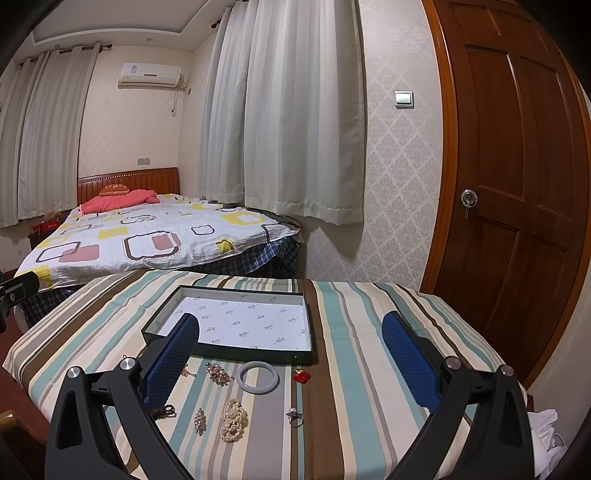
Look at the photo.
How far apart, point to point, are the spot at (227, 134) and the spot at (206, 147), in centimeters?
About 45.9 centimeters apart.
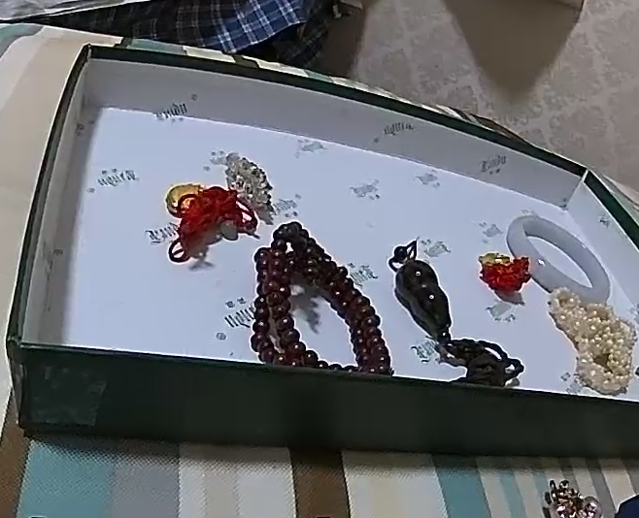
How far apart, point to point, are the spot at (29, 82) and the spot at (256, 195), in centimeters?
About 15.6 centimeters apart.
